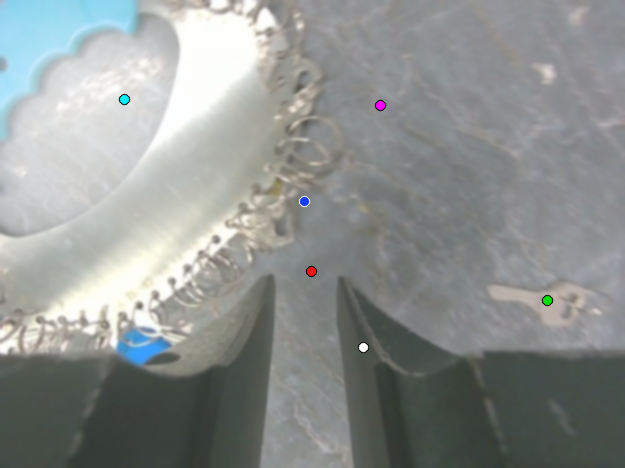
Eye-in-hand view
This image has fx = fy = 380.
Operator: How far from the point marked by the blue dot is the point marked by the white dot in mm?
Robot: 99
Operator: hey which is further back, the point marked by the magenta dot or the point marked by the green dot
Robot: point marked by the green dot
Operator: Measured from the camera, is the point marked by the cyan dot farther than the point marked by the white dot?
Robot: Yes
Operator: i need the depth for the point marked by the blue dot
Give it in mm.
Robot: 173
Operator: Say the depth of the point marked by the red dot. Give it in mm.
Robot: 182
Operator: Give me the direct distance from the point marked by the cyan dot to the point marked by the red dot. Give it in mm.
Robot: 109
